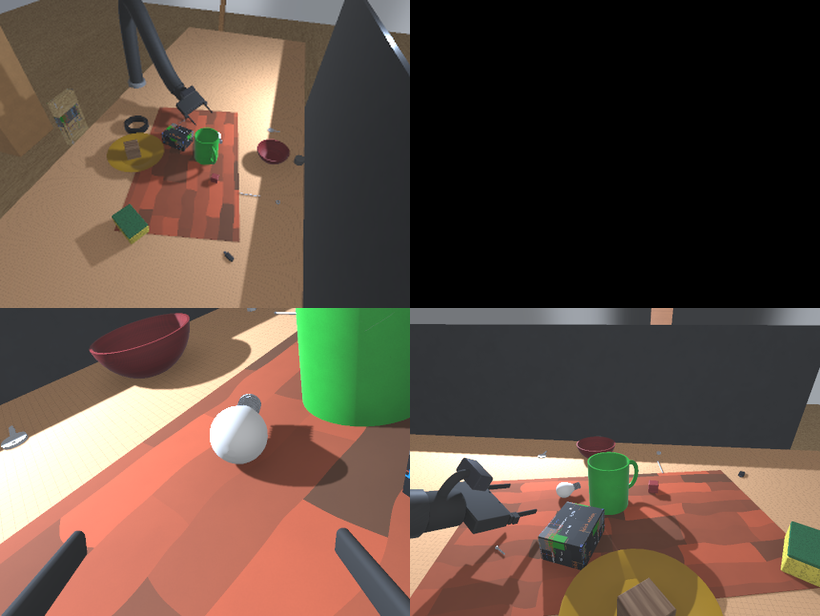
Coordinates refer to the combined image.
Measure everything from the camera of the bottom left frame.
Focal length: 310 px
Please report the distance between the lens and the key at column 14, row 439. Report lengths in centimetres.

around 32.3 cm

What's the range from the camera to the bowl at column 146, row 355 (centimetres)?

around 32.1 cm

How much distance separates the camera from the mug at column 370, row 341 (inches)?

around 6.6 in

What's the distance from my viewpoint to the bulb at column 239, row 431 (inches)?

around 7.1 in

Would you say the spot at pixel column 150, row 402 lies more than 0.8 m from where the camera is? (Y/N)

N

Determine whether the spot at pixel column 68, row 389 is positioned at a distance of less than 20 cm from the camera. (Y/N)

N

